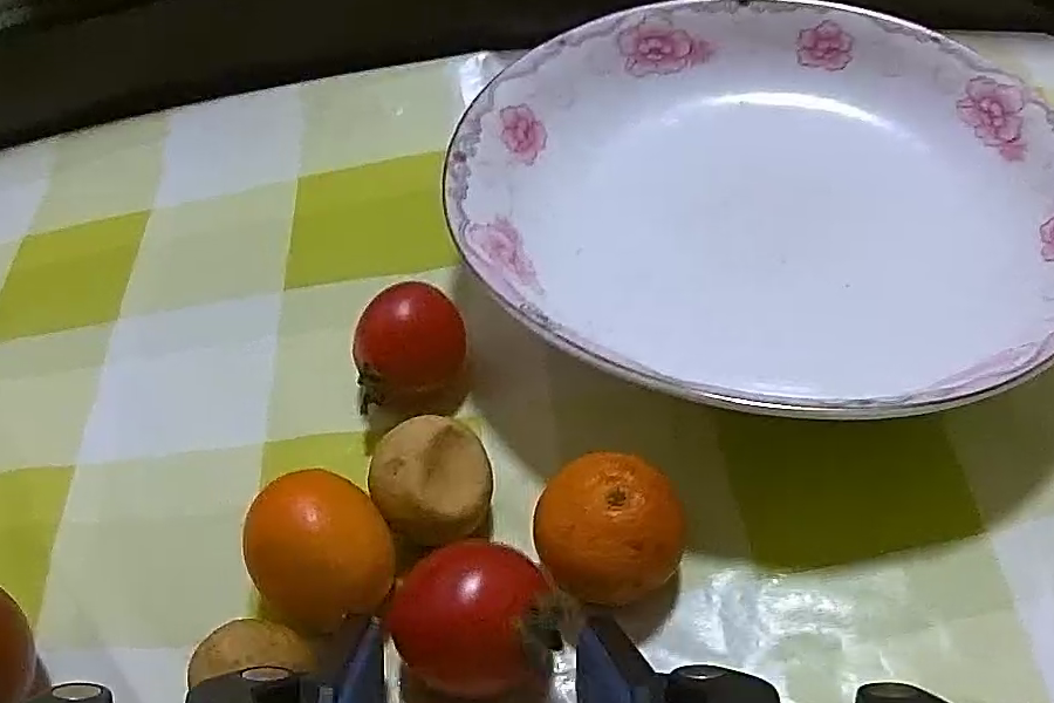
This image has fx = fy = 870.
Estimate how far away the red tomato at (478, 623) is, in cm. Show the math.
True size ≈ 3.0 cm
Opposite edges: (445, 546), (508, 691)
Apparent size = √((508 − 445)² + (691 − 546)²) = 158 px
Distance from the camera = focal length × true size / apparent size = 870 × 3.0 / 158 = 16.5 cm
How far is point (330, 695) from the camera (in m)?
0.104
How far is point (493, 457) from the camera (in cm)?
20.7
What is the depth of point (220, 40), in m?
0.312
